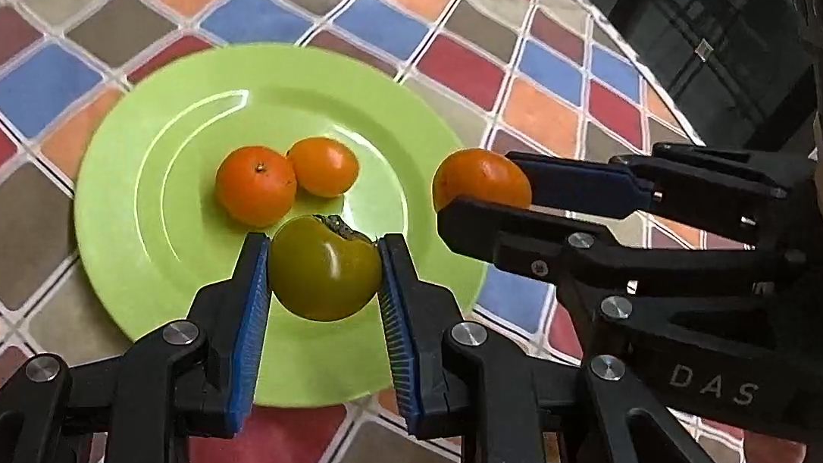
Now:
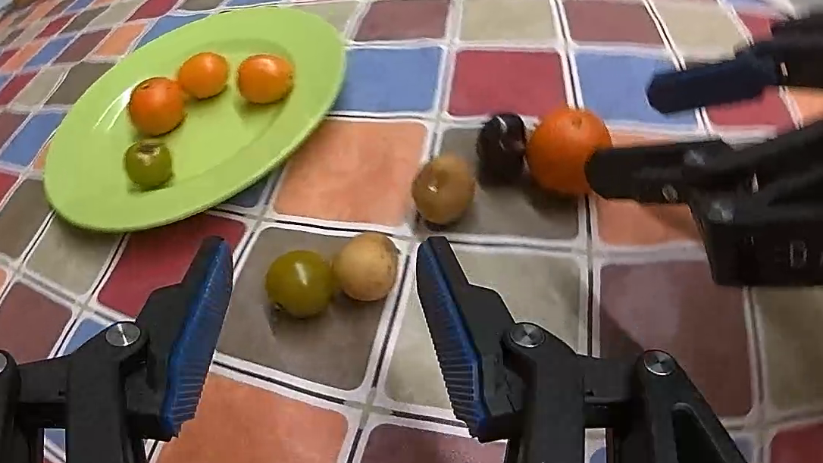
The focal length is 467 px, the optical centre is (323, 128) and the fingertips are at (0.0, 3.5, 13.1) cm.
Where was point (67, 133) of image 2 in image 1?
[113, 133]
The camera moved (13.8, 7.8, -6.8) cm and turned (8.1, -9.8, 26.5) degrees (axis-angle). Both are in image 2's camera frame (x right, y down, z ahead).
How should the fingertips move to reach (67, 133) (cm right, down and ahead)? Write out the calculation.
Same point in image 1: (113, 133)
Lens distortion: too large to triangulate
Depth by eye ≈ 30.6 cm
Right of the camera ≈ -18.8 cm
Down from the camera ≈ 0.4 cm
From the fingertips = (right, down, depth) - fingertips = (-18.8, 0.4, 30.6) - (0.0, 3.5, 13.1) = (-18.8, -3.1, 17.5) cm
Would the fingertips close on that exact spot? no
